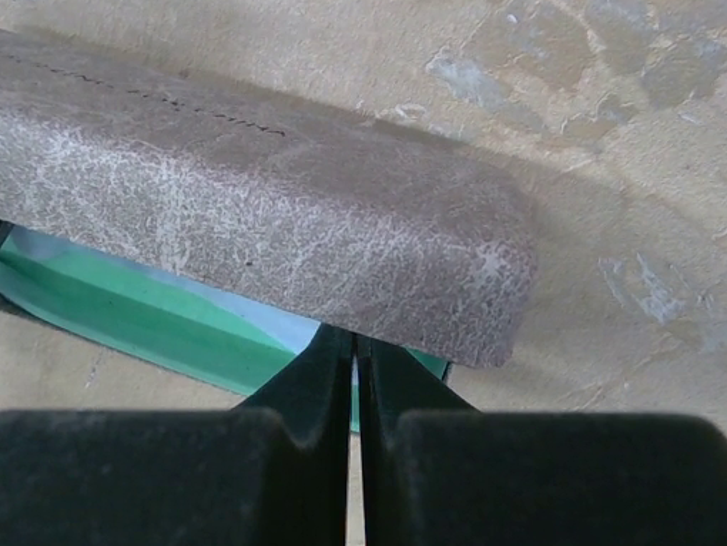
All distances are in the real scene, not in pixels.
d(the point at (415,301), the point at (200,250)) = 3 cm
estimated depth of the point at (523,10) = 13 cm
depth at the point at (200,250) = 8 cm
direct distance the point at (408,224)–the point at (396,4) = 9 cm
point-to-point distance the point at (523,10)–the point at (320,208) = 10 cm
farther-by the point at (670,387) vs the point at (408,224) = 9 cm
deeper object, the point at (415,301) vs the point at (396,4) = the point at (396,4)
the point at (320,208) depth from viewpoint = 7 cm
